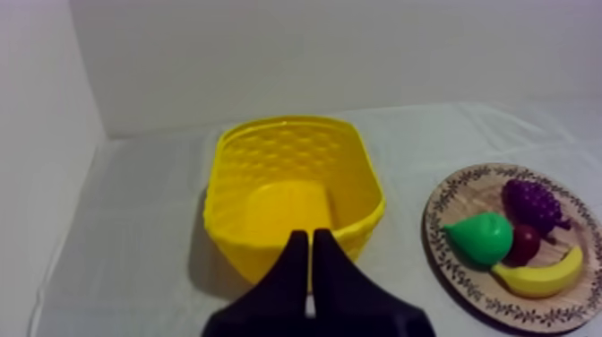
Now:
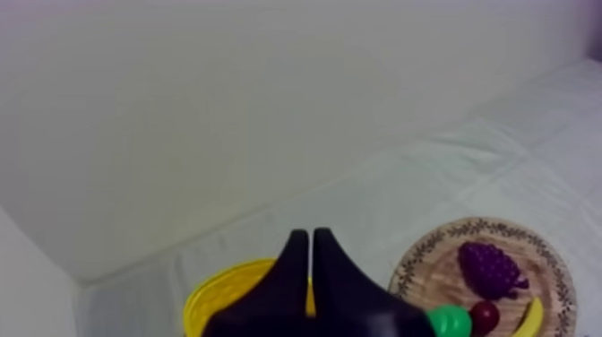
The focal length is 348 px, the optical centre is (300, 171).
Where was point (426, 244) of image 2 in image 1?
[473, 172]
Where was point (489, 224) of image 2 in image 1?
[535, 176]
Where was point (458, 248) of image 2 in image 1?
[502, 186]
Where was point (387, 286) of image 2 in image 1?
[428, 196]
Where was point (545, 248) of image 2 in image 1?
[586, 211]
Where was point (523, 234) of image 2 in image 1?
[566, 193]
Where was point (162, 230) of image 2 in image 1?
[214, 101]
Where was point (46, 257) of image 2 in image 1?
[87, 94]
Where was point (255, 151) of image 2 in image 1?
[329, 48]
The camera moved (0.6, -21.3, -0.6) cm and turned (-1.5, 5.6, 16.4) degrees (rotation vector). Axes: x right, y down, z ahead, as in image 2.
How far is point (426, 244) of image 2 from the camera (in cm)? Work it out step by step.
Match in image 1: (473, 172)
Lens distortion: too large to triangulate
Depth ≈ 56.9 cm
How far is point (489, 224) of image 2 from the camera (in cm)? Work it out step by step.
Match in image 1: (535, 176)
Lens distortion: too large to triangulate
Depth ≈ 56.0 cm
